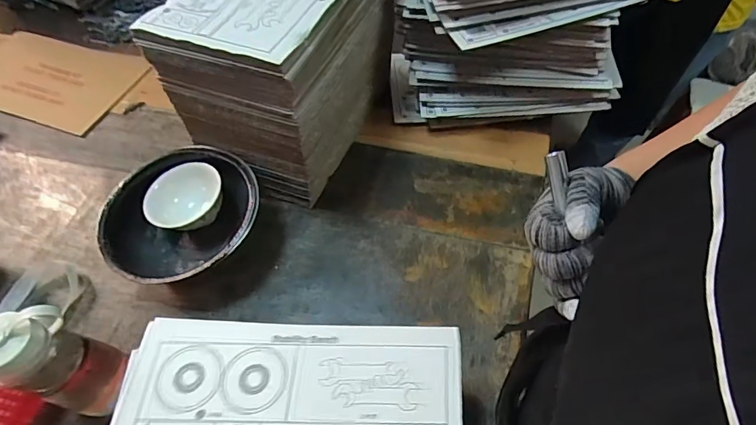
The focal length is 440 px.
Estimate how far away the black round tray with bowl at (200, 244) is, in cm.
73.9
